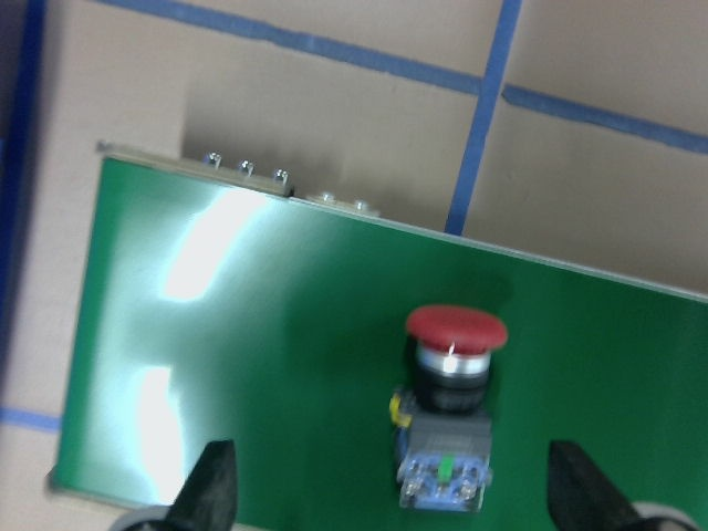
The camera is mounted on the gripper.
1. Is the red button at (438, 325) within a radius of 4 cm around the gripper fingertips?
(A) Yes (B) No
(B) No
